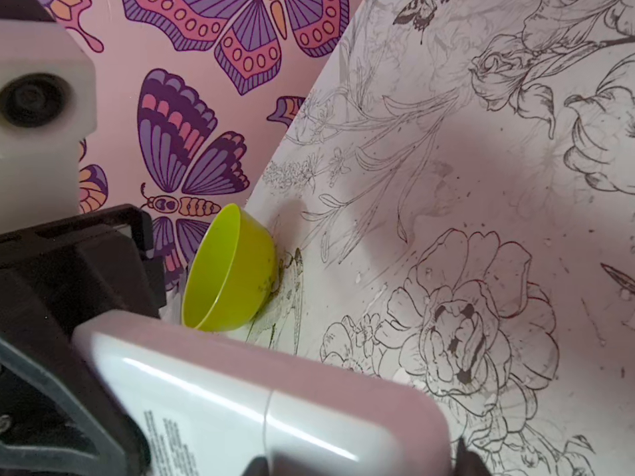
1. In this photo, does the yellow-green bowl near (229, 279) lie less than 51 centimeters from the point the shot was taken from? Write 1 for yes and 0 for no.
1
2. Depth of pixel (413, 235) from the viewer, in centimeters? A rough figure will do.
27 centimeters.
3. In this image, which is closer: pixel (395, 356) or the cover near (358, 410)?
The cover near (358, 410).
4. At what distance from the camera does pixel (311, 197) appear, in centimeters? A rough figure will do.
41 centimeters.
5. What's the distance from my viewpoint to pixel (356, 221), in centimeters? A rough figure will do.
33 centimeters.
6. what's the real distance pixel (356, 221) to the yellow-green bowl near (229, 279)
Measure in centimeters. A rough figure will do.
11 centimeters.
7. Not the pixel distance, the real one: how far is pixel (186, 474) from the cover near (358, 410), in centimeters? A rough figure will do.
6 centimeters.
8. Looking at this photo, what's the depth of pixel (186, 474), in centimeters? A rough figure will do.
12 centimeters.
